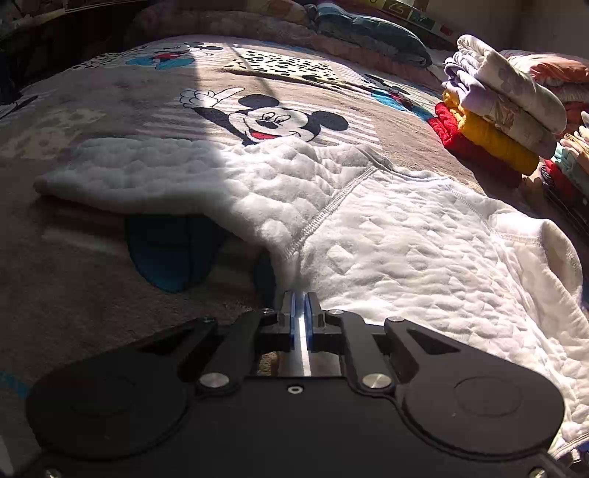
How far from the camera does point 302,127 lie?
13.10 inches

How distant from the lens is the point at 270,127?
0.319 m

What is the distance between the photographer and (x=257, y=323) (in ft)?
0.334

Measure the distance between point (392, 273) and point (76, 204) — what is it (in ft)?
0.813

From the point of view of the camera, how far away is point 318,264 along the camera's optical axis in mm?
173

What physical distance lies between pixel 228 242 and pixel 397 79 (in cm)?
109.0

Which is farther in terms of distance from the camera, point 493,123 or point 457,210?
point 493,123

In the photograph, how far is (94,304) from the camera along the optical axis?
0.125m

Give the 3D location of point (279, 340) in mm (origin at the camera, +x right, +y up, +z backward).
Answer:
(-7, -42, -105)

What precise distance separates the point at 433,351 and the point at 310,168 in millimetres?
185

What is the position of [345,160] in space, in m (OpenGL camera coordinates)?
(0.049, 0.076, -0.263)

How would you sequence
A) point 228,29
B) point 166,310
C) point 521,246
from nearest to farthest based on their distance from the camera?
point 166,310 < point 521,246 < point 228,29

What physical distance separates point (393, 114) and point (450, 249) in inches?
15.25

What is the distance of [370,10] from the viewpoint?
1113mm

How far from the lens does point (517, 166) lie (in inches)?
15.16

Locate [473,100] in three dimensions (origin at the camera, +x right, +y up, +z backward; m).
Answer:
(0.286, 0.221, -0.334)

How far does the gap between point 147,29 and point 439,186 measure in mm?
1349

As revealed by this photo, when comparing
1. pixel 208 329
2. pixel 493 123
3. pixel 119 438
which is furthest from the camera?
pixel 493 123

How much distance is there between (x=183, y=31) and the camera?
865 mm

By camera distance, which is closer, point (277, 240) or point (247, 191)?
point (277, 240)

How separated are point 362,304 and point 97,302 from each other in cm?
16.0

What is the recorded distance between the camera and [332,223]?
0.198 metres

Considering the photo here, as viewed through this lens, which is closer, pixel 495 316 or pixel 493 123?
pixel 495 316
